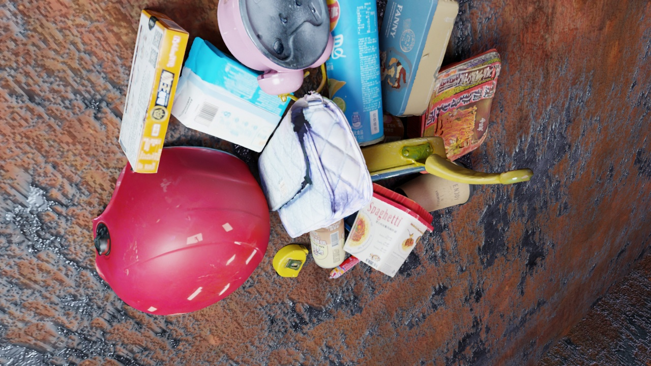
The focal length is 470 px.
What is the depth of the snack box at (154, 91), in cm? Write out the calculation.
Edges: (166, 16), (135, 171)
Physical size across the line of sight: about 16.5 cm
Size in the image = sqrt((166 - 135)^2 + (171 - 16)^2) = 158 px
Distance = focal length * physical size / size in the image = 470 * 16.5 / 158 = 49.1 cm
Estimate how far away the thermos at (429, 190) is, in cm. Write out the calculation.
Edges: (401, 185), (466, 202)
Physical size across the line of sight: about 12.7 cm
Size in the image = sqrt((466 - 401)^2 + (202 - 185)^2) = 67 px
Distance = focal length * physical size / size in the image = 470 * 12.7 / 67 = 89.1 cm
